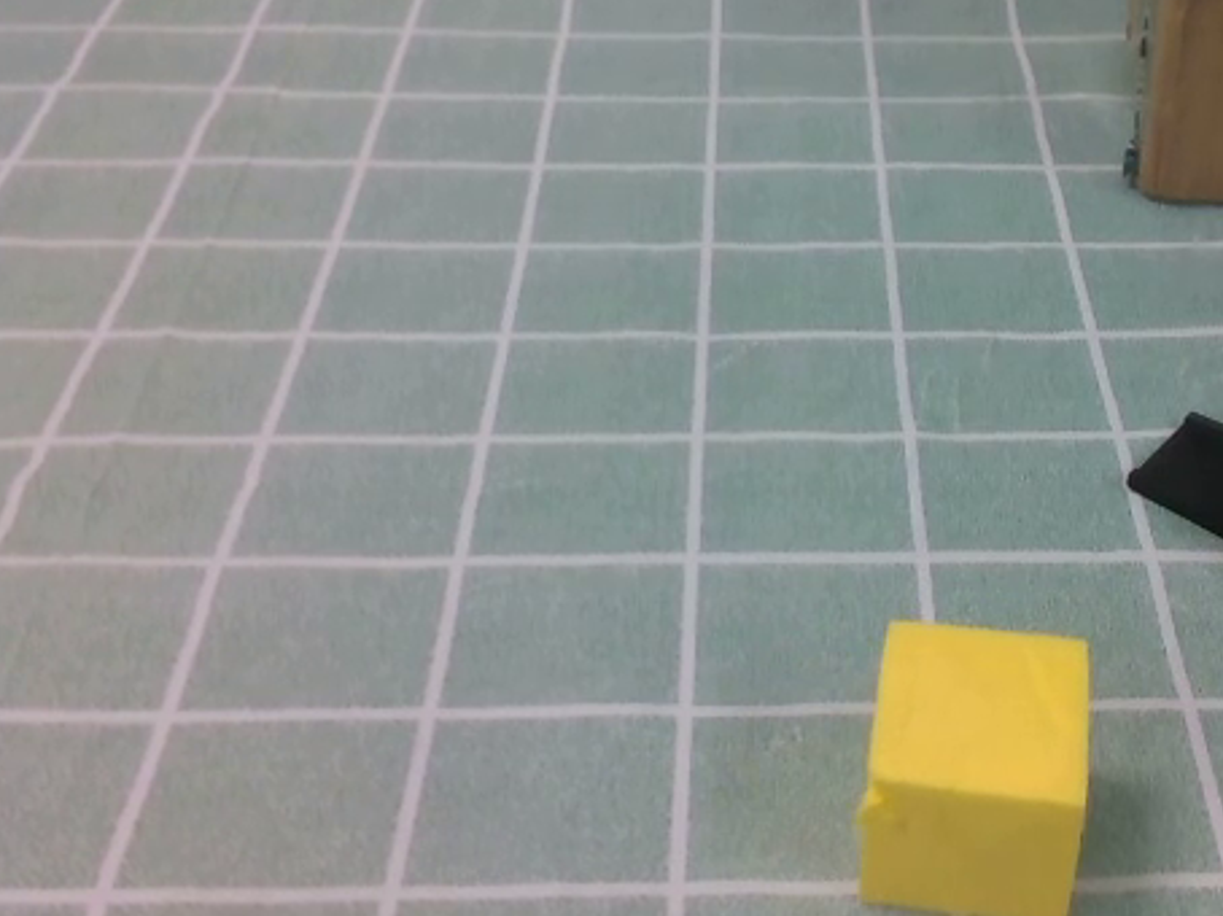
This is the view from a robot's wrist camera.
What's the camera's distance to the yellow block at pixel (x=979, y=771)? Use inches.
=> About 10.0 inches from the camera.
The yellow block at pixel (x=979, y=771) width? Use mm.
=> Somewhere near 35 millimetres.
